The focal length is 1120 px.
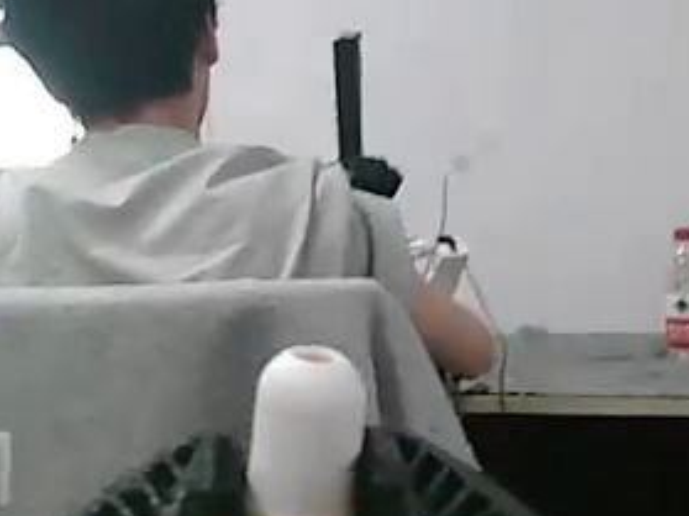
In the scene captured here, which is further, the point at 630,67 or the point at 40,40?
the point at 630,67

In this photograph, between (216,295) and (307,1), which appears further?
(307,1)

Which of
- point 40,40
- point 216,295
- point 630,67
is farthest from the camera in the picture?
point 630,67

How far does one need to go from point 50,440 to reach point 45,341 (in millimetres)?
53

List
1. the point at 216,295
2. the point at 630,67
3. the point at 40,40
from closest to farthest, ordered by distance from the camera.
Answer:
the point at 216,295, the point at 40,40, the point at 630,67

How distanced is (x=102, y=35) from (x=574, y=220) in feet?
3.363

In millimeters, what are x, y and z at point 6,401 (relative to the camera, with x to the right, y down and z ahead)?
(-181, 77, 598)

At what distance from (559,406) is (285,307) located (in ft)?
2.713

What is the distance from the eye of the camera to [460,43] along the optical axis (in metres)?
1.811

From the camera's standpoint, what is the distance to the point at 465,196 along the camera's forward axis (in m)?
1.800

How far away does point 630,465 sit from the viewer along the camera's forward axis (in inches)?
59.10

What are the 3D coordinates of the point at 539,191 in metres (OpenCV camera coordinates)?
(0.308, -0.105, 1.766)

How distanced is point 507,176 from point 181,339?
1.242 meters

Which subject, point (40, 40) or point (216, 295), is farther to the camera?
point (40, 40)

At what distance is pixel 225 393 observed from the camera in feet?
1.983

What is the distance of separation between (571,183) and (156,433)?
4.140 feet

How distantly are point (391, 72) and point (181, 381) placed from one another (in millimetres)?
1311

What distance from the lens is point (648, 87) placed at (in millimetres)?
1718

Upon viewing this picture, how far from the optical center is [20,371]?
23.64 inches

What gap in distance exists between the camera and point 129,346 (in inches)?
23.64

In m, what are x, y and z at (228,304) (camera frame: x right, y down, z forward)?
(-0.063, 0.026, 0.610)

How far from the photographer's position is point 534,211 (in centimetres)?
176.7

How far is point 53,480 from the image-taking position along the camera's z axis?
0.591m
